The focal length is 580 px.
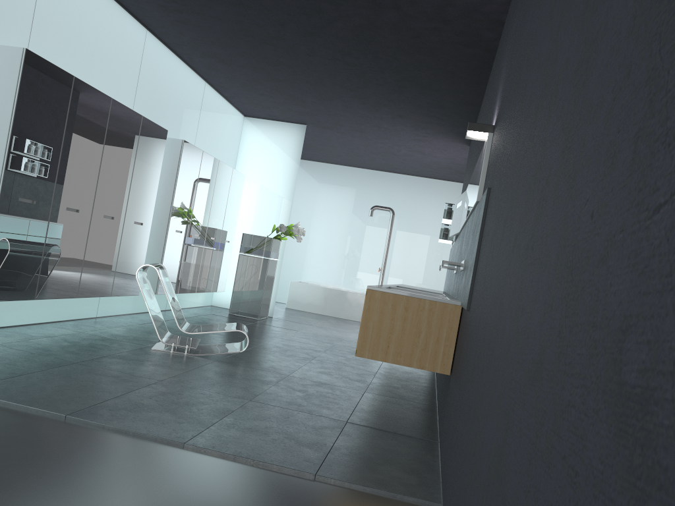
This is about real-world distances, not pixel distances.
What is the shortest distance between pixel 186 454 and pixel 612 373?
9.72ft

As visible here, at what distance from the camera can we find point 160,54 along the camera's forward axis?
26.1 ft

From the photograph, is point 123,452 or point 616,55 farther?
point 123,452

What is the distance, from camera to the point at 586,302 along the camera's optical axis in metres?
1.02

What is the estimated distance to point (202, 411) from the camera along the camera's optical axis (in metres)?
4.18

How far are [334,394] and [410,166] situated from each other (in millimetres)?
9029

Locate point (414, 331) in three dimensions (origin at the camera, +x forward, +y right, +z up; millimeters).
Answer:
(4449, 590, -503)

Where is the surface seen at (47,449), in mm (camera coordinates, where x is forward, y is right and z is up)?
(3061, -1521, -964)

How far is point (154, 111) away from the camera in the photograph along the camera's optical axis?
8.07m

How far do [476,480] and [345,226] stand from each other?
13082 mm

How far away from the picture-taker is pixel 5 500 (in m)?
2.45

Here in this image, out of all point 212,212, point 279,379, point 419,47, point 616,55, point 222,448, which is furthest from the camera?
point 212,212

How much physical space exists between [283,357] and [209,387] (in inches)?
84.3

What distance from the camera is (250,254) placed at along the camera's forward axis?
10.5m

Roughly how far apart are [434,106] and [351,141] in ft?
11.7

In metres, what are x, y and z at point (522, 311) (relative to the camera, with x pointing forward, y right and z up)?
(1.68, 0.53, -0.13)

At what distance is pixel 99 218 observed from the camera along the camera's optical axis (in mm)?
6521

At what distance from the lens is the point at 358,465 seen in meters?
3.62

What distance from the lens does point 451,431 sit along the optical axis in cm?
344

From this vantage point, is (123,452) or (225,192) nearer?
(123,452)

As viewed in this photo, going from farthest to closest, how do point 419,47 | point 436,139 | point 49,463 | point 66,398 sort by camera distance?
point 436,139 > point 419,47 > point 66,398 > point 49,463

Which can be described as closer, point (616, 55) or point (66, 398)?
point (616, 55)

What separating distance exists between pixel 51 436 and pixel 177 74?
6.51m
